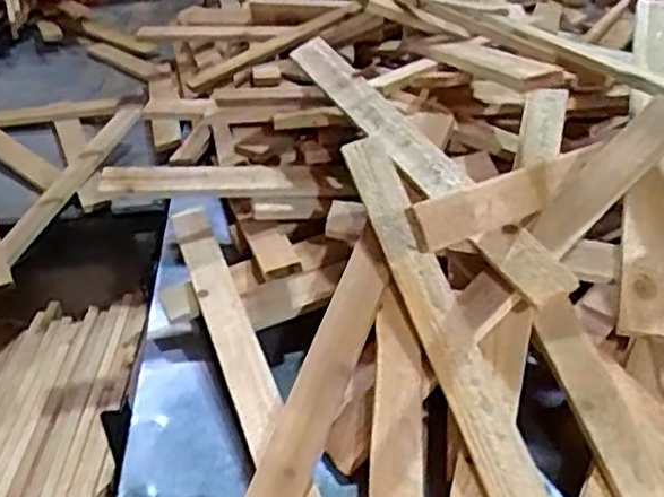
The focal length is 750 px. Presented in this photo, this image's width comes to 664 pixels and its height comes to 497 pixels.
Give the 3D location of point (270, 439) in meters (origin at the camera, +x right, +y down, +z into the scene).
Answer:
(-0.059, 0.186, 0.726)

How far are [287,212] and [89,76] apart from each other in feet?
3.518

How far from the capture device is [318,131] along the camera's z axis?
1.035 meters

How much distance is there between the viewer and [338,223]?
865 mm

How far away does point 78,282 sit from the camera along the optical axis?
1.857 m

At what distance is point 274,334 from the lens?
0.927 m

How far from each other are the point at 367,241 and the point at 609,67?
15.02 inches

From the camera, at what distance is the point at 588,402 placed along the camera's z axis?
0.711m

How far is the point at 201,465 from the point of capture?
763 millimetres

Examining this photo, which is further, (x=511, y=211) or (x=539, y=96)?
(x=539, y=96)

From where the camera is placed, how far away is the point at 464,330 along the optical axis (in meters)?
0.730

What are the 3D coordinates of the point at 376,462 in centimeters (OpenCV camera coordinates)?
(4.2, 20.3, 71.2)

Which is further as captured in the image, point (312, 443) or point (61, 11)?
point (61, 11)

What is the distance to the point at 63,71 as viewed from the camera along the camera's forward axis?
1.879m

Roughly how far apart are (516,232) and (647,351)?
0.193m

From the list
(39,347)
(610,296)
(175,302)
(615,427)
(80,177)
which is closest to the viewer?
(615,427)

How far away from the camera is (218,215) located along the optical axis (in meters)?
1.148

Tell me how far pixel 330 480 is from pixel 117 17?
71.50 inches

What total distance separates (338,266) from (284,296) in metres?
0.075

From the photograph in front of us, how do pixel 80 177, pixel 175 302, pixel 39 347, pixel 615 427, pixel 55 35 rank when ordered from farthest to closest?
pixel 55 35 > pixel 80 177 > pixel 39 347 > pixel 175 302 > pixel 615 427

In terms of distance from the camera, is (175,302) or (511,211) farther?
(175,302)

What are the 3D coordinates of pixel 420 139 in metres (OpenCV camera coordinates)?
(0.101, -0.125, 0.864)

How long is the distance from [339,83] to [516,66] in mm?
226
